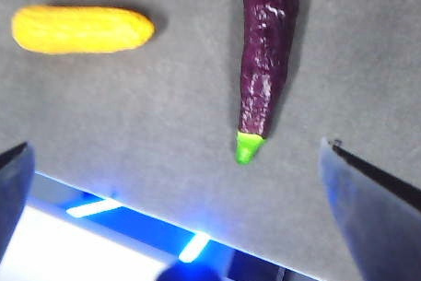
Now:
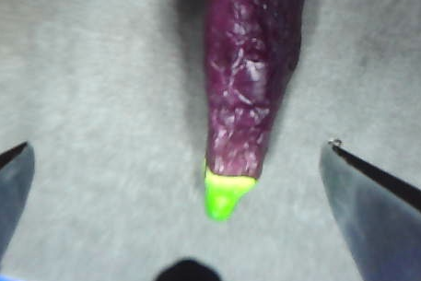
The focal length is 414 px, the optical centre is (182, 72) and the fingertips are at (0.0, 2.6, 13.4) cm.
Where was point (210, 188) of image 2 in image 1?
[239, 141]
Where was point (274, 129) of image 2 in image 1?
[275, 118]
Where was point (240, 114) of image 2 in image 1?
[256, 100]
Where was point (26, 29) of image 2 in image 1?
[151, 62]
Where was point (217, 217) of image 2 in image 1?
[242, 162]
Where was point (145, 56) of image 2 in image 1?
[211, 79]
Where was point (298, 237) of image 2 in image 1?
[285, 180]
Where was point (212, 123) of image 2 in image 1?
[242, 106]
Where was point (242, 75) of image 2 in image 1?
[257, 81]
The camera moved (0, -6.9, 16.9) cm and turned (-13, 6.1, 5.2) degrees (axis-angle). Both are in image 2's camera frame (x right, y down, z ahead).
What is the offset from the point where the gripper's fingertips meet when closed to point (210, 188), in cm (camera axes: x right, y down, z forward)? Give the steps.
Match in image 1: (239, 141)
Lens distortion: small
Without the rotation = (239, 141) rotated by (13, -6.1, -5.2) degrees = (196, 43)
Shift in y = 43 − 188 = -145 px
Pixels from centre = 43 − 72 = -29 px
Depth = (focal length × move down − pixels from centre × move ahead) ÷ shift = (414 × (-6.9) − (-29) × 16.9) ÷ (-145) = (-2856.6 − (-490.1)) ÷ (-145) = -2366.5 ÷ (-145) = 16.3 cm
Right of the camera = (x − centre x) × depth ÷ focal length = (210 − 182) × 16.3 ÷ 414 = 1.1 cm
Down from the camera = (y − centre y) × depth ÷ focal length = (188 − 72) × 16.3 ÷ 414 = 4.6 cm
From the fingertips = (right, down, depth) − fingertips = (1.1, 4.6, 16.3) − (0.0, 2.6, 13.4) = (1.1, 2.0, 2.9) cm
Between the fingers? no
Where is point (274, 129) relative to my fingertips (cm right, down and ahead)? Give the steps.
Match in image 1: (275, 118)
Lens distortion: small
Without the rotation = (275, 118) rotated by (13, -6.1, -5.2) degrees = (229, 17)
Shift in y = 17 − 129 = -112 px
Pixels from centre = 17 − 72 = -55 px
Depth = (focal length × move down − pixels from centre × move ahead) ÷ shift = (414 × (-6.9) − (-55) × 16.9) ÷ (-112) = (-2856.6 − (-929.5)) ÷ (-112) = -1927.1 ÷ (-112) = 17.2 cm
Right of the camera = (x − centre x) × depth ÷ focal length = (274 − 182) × 17.2 ÷ 414 = 3.8 cm
Down from the camera = (y − centre y) × depth ÷ focal length = (129 − 72) × 17.2 ÷ 414 = 2.4 cm
From the fingertips = (right, down, depth) − fingertips = (3.8, 2.4, 17.2) − (0.0, 2.6, 13.4) = (3.8, -0.2, 3.8) cm
Between the fingers? no
